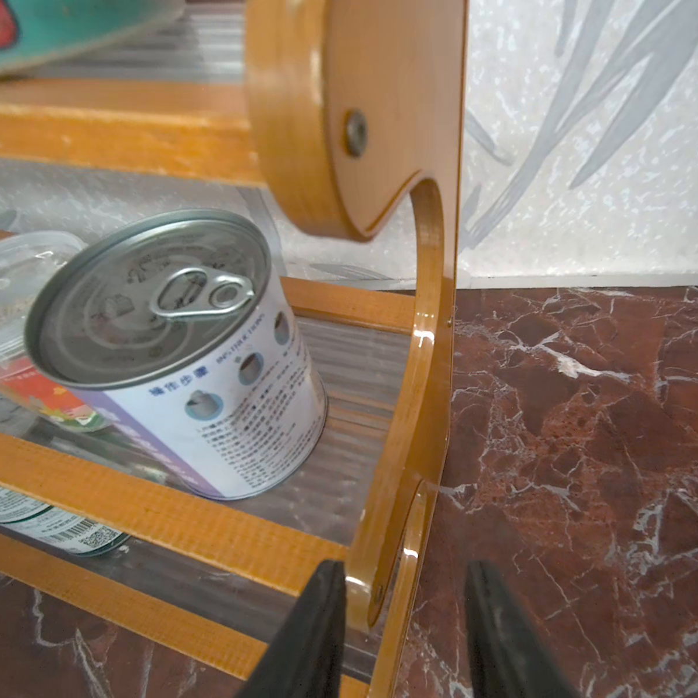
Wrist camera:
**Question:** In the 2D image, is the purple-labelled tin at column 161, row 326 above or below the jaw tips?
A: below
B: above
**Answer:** B: above

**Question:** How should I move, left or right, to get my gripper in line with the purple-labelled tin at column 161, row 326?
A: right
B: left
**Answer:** B: left

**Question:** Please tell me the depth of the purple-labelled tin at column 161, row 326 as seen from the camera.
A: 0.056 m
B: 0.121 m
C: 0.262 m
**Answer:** B: 0.121 m

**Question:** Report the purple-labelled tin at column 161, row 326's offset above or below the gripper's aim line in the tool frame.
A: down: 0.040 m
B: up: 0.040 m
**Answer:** B: up: 0.040 m

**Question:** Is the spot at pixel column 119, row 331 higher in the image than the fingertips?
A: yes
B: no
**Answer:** A: yes

